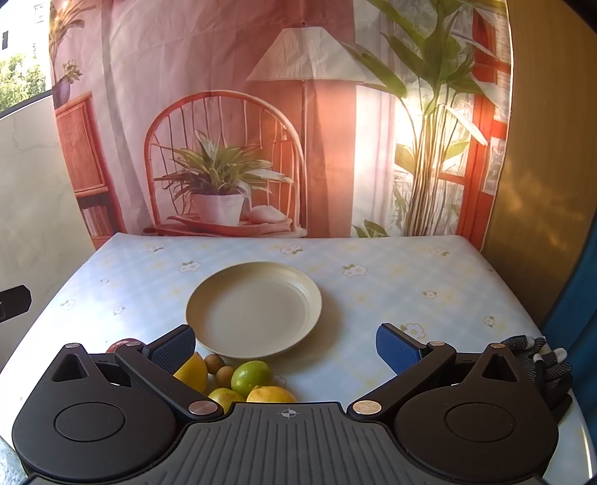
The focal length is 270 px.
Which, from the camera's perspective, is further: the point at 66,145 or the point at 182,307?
the point at 66,145

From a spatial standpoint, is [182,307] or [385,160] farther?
[385,160]

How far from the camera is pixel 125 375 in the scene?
0.074 meters

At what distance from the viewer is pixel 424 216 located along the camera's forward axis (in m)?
0.624

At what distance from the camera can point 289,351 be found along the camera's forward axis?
346mm

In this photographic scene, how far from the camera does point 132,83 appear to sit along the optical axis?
49.0 centimetres

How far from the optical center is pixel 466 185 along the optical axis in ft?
1.829

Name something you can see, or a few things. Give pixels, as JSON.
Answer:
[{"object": "dark glove", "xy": [540, 362]}]

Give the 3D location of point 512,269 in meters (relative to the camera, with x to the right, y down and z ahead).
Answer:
(0.620, 0.025, 0.578)

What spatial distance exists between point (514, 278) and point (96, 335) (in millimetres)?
971

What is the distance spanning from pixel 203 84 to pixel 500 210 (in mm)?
777

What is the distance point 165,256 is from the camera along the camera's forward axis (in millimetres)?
553

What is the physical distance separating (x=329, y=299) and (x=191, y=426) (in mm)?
386

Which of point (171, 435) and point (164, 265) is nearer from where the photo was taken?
point (171, 435)

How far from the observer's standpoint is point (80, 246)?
3.029 ft

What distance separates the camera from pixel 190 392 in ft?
0.205

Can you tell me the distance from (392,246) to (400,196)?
0.148 meters

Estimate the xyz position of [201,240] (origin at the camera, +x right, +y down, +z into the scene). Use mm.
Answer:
(-188, -43, 600)
